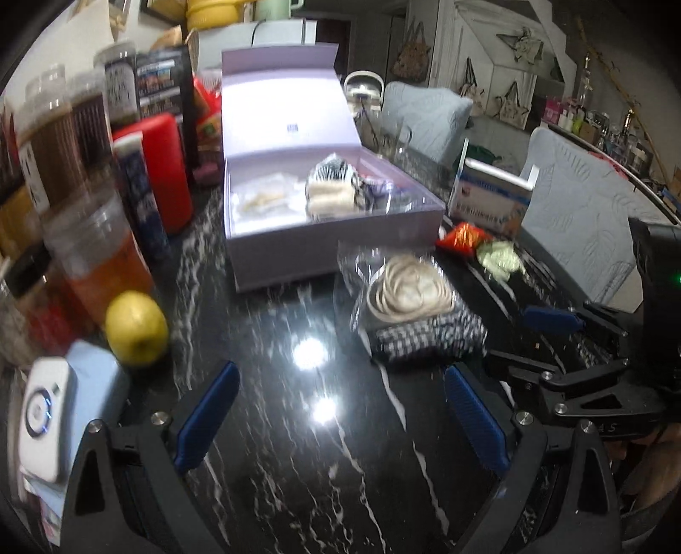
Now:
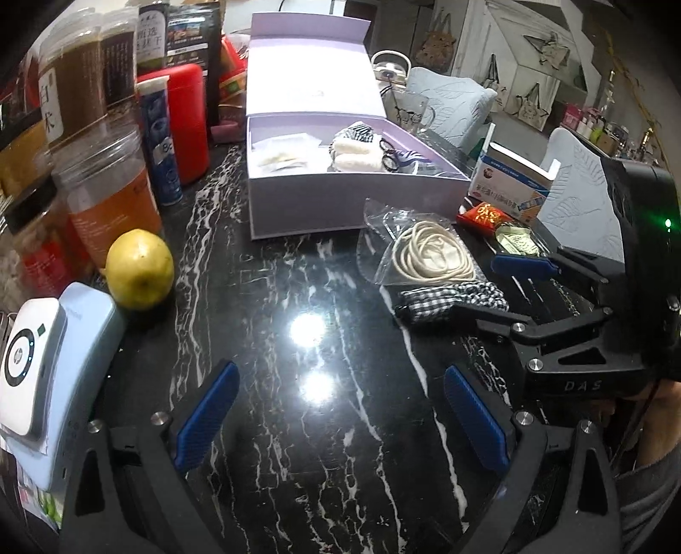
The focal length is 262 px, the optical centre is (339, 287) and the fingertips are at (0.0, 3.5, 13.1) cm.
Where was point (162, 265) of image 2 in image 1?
[156, 327]
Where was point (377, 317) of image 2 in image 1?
[356, 358]
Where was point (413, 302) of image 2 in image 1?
[387, 343]
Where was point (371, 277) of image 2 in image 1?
[348, 321]
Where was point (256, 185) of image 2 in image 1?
[234, 241]
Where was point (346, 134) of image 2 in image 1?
[318, 173]
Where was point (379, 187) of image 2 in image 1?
[352, 228]
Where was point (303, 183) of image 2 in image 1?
[278, 234]
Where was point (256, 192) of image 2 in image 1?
[235, 248]
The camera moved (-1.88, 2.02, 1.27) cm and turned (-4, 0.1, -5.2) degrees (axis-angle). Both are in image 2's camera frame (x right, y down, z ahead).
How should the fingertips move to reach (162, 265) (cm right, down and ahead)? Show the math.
Same point in image 1: (156, 327)
Lens distortion: too large to triangulate
Depth by eye ≈ 14.0 cm
Right of the camera ≈ -11.3 cm
Down from the camera ≈ -1.4 cm
Offset = (right, down, depth) - fingertips = (-11.3, -1.4, 14.0) - (0.0, 3.5, 13.1) = (-11.3, -4.9, 0.9) cm
Between the fingers? no
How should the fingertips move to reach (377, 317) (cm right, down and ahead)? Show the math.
Same point in image 1: (356, 358)
Lens distortion: small
Corrected for the turn = (356, 358) rotated by (4, -0.1, 5.2) degrees = (350, 340)
Parallax in x = 350 - 377 = -27 px
Pixels from centre = 350 - 339 = 11 px
Depth = (focal length * move right - pixels from centre * move ahead) / parallax = (262 * (-1.88) - 11 * 1.27) / (-27) = (-492.56 - 13.97) / (-27) = -506.53 / (-27) = 18.8 cm
Right of the camera = (x - centre x) * depth / focal length = (377 - 339) * 18.8 / 262 = 2.7 cm
Down from the camera = (y - centre y) * depth / focal length = (317 - 287) * 18.8 / 262 = 2.2 cm
Offset = (right, down, depth) - fingertips = (2.7, 2.2, 18.8) - (0.0, 3.5, 13.1) = (2.7, -1.3, 5.7) cm
Between the fingers? no
